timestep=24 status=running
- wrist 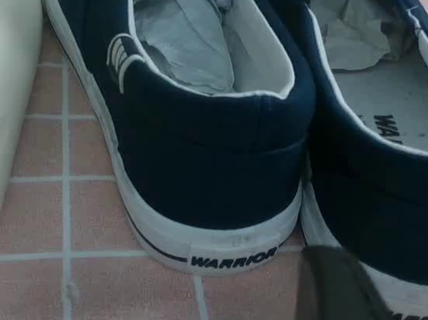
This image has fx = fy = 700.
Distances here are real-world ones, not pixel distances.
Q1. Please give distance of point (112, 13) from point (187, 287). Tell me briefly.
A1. ~0.114 m

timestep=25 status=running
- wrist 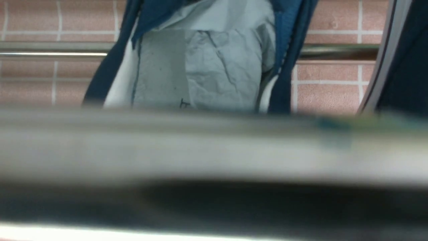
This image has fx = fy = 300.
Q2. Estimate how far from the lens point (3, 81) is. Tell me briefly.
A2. 0.255 m or so.

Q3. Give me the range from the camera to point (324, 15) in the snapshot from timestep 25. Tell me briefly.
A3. That's 0.244 m.

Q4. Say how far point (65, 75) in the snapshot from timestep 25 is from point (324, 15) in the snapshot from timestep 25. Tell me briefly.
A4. roughly 0.216 m

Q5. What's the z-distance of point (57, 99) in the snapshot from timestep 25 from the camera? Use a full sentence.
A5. The camera is 0.249 m from point (57, 99) in the snapshot from timestep 25.

